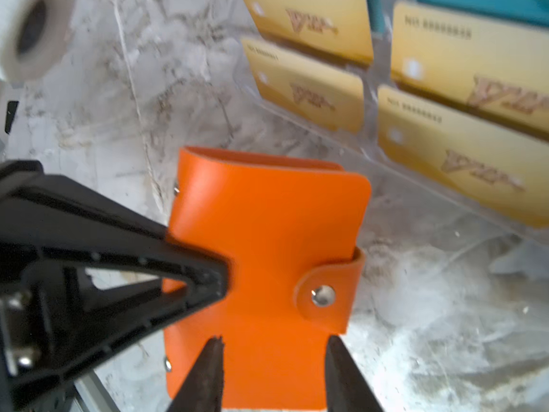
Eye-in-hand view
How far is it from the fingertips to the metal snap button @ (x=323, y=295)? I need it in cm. 4.3 centimeters
